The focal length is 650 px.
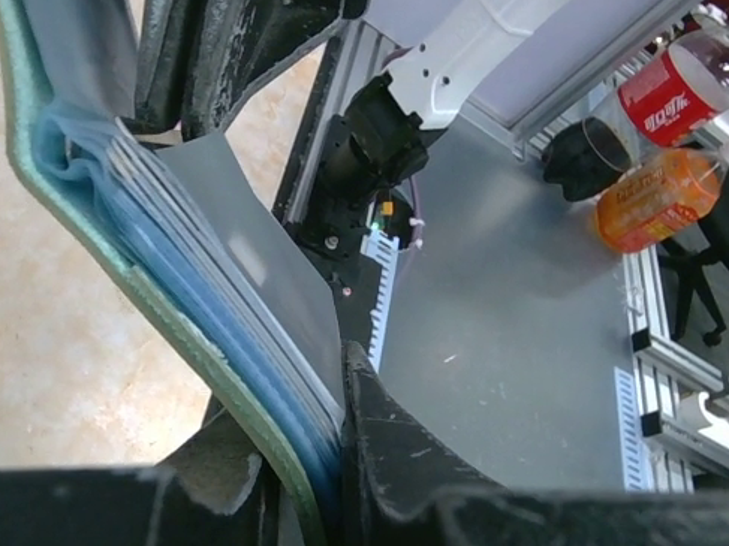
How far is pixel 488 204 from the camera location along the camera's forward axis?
2.799 ft

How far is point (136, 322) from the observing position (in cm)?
50.0

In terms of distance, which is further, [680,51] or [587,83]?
[587,83]

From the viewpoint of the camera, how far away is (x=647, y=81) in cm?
83.1

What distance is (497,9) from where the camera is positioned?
1.676 ft

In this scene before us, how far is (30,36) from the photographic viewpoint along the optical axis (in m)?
0.077

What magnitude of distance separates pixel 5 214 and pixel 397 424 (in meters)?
0.477

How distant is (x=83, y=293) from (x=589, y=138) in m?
0.700

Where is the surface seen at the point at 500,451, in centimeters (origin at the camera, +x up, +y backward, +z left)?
(-17.9, -66.2, -13.6)

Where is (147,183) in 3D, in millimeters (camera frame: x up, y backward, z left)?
(11, -80, 27)

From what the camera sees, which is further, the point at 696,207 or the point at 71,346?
the point at 696,207

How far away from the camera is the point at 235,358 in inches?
3.27

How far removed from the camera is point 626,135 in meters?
0.930

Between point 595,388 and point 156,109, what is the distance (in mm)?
781

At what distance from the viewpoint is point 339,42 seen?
0.841 metres

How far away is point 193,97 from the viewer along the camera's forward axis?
108mm

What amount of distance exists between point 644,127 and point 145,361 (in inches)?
26.84

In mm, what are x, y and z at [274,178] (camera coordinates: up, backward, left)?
(96, -658, 93)

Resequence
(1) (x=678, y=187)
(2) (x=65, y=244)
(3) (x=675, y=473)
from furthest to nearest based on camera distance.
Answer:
1. (1) (x=678, y=187)
2. (3) (x=675, y=473)
3. (2) (x=65, y=244)

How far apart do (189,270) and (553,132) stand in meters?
1.017

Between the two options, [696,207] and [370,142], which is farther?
[696,207]

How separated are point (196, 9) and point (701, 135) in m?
0.903

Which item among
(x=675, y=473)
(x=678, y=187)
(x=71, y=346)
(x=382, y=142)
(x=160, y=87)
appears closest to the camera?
(x=160, y=87)
